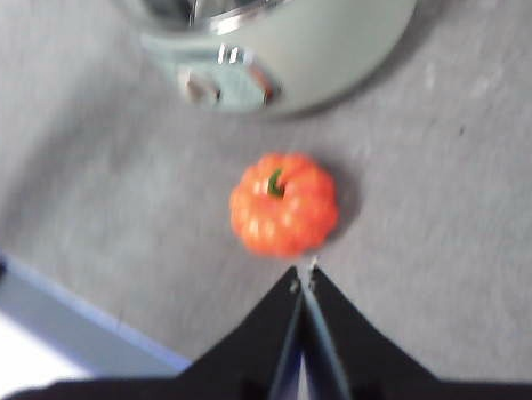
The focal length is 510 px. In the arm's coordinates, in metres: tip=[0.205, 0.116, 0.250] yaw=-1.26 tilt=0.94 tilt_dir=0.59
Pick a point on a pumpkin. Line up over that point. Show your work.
Pumpkin: at (284, 204)
Where the gripper would land: (431, 397)
Gap right in the image ≈ -0.084 m
Gap up in the image ≈ 0.127 m
Image right, in the arm's axes = (cos(yaw), sin(yaw)) = (cos(-1.26), sin(-1.26)) = (0.306, -0.952)
Image up, in the arm's axes = (-sin(yaw), cos(yaw)) = (0.952, 0.306)
Move = gap right × image right + gap up × image up = -0.084 × (0.306, -0.952) + 0.127 × (0.952, 0.306) = (0.095, 0.119) m
Goal = tip + move = (0.205, 0.116) + (0.095, 0.119) = (0.300, 0.235) m
Length of the move = √(0.095² + 0.119²) = 0.152 m
Lined up to begin with (within 0.02 m)? 0.152 ≥ 0.02, so no
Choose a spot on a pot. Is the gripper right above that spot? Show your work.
Pot: at (277, 5)
Where the gripper would land: (431, 397)
Gap right in the image ≈ -0.055 m
Gap up in the image ≈ 0.225 m
Image right, in the arm's axes = (cos(yaw), sin(yaw)) = (cos(-1.26), sin(-1.26)) = (0.306, -0.952)
Image up, in the arm's axes = (-sin(yaw), cos(yaw)) = (0.952, 0.306)
Move = gap right × image right + gap up × image up = -0.055 × (0.306, -0.952) + 0.225 × (0.952, 0.306) = (0.197, 0.121) m
Goal = tip + move = (0.205, 0.116) + (0.197, 0.121) = (0.402, 0.237) m
Length of the move = √(0.197² + 0.121²) = 0.231 m
Lined up (within 0.02 m)? 0.231 ≥ 0.02, so no
